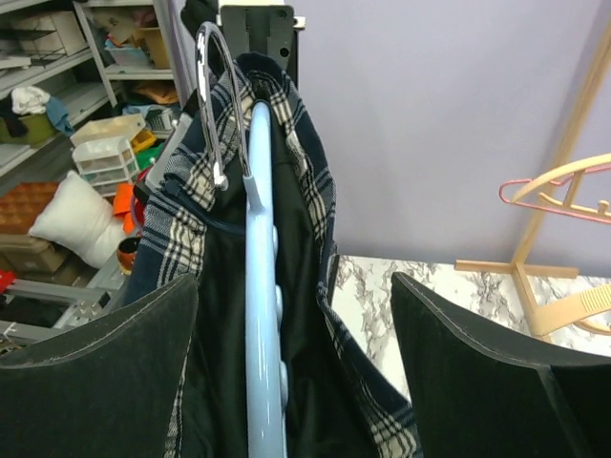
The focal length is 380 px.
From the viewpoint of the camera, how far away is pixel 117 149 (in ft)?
6.22

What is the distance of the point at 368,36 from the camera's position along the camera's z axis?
25.60 inches

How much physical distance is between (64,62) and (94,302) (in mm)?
1926

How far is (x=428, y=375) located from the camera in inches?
3.92

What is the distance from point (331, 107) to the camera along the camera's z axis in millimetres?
748

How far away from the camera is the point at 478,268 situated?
2.938 feet

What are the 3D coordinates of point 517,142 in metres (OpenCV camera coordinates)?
(0.407, -0.172, 0.721)

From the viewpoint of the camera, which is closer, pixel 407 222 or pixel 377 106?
pixel 377 106

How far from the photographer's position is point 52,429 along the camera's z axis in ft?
0.21

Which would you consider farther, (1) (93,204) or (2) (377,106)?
(1) (93,204)

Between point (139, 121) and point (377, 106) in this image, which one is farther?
point (139, 121)

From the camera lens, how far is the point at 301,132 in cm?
26.4

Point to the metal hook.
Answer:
(239, 115)

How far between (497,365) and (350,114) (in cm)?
73.6

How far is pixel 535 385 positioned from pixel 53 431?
79 millimetres

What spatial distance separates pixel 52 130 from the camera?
2.03 metres

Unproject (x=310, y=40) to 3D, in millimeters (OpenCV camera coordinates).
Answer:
(5, -344, 673)

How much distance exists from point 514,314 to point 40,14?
263.4 centimetres
